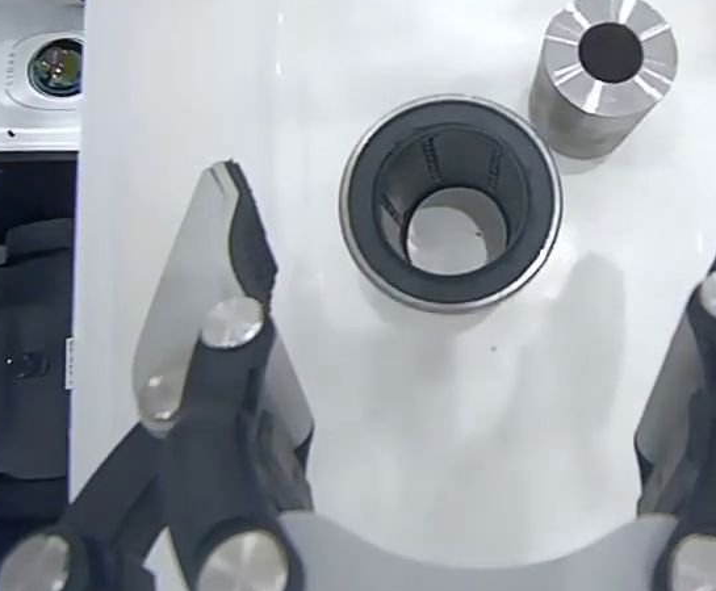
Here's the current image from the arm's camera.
further back: the spot at pixel (472, 12) or the spot at pixel (0, 99): the spot at pixel (0, 99)
the spot at pixel (472, 12) → the spot at pixel (28, 58) length: 40.4 centimeters
sensor-to-spot at pixel (551, 347) distance: 20.3 centimeters
camera range to the spot at pixel (658, 325): 19.6 centimeters
sensor-to-spot at pixel (28, 58) distance: 49.2 centimeters
true distance the spot at pixel (658, 325) to the spot at pixel (0, 99): 49.4 centimeters
